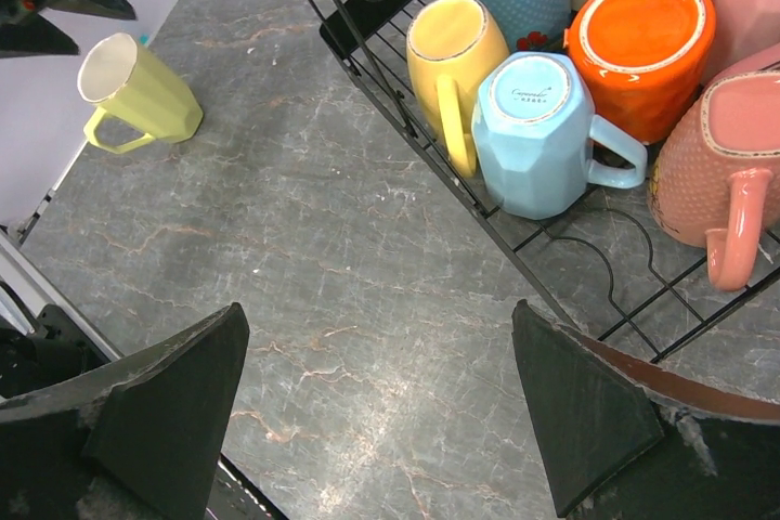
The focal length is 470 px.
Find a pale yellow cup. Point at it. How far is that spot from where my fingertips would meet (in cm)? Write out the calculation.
Where the fingertips would meet: at (378, 314), depth: about 15.0 cm
Pale yellow cup: at (138, 92), depth: about 48.1 cm
Forward = object depth - fingertip depth = 48.1 - 15.0 = 33.1 cm
Right of the fingertips: about -25.2 cm
Down from the fingertips: about -19.2 cm
Straight-line distance = sqrt(forward^2 + right^2 + down^2) = sqrt(33.1^2 + (-25.2)^2 + (-19.2)^2) = 45.8 cm
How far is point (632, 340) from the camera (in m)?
0.342
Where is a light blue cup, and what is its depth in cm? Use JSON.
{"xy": [536, 124], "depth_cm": 27.0}
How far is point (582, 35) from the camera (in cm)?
30.0
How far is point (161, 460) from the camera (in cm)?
9.2
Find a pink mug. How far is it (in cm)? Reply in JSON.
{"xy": [738, 154], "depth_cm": 23.4}
